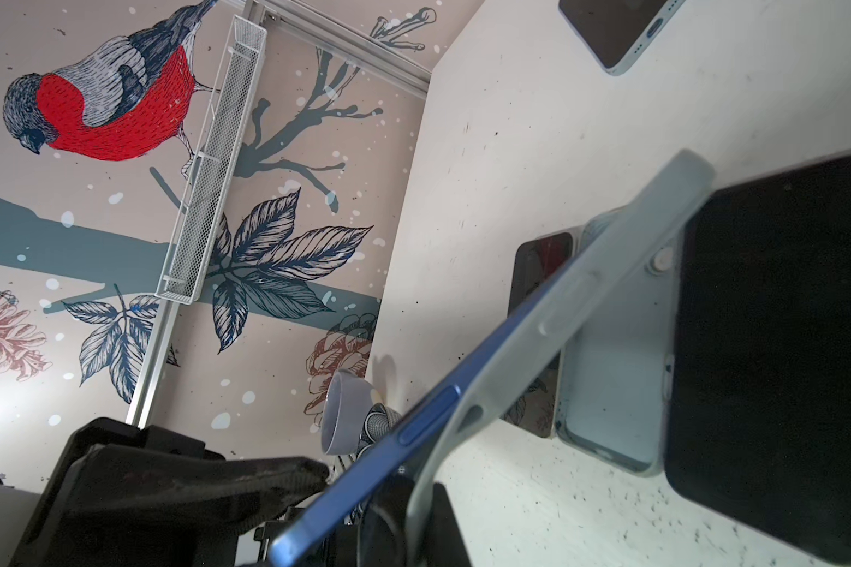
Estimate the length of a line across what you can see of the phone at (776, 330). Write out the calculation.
True size ≈ 14.7 cm
Edges: (768, 534), (784, 172)
Size in the image = √((784 - 768)² + (534 - 172)²) = 362 px
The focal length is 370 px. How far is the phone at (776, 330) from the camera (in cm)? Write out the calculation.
Distance = focal length · true size / size in the image = 370 · 14.7 / 362 = 15.0 cm
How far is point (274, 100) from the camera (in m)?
0.726
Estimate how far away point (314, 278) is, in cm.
75.8
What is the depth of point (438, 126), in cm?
65.2
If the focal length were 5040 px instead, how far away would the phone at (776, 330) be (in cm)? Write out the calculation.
Distance = focal length · true size / size in the image = 5040 · 14.7 / 362 = 204.7 cm
